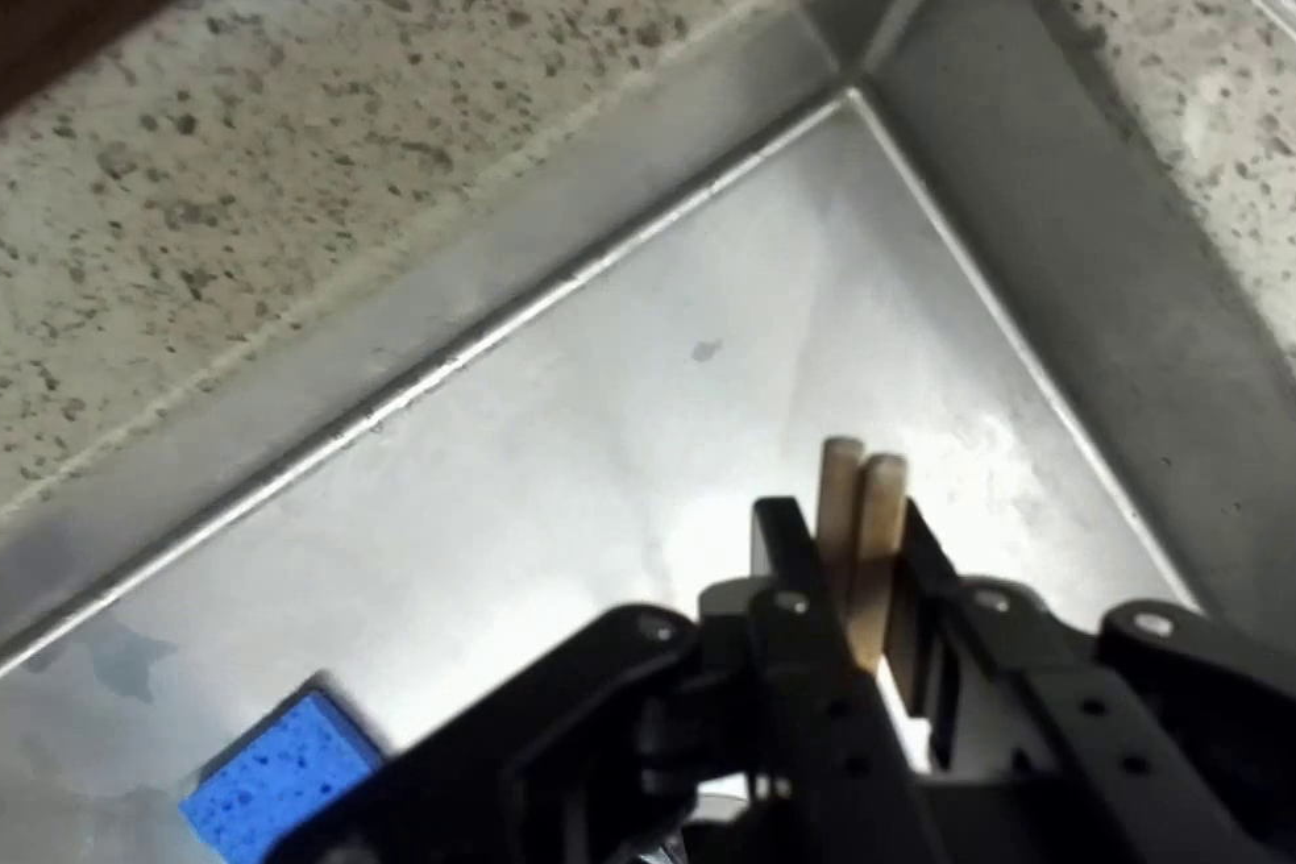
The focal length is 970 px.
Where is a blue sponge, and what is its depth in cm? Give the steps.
Pixel: (302, 755)
Opposite edges: (209, 845), (348, 717)
Span in pixels = √((348 − 209)² + (845 − 717)²) = 189 px
True span ≈ 7.9 cm
Depth = focal length × true span ÷ span in pixels = 970 × 7.9 ÷ 189 = 40.5 cm
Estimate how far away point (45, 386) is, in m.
0.257
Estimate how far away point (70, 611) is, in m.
0.408
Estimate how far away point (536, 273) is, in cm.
38.6
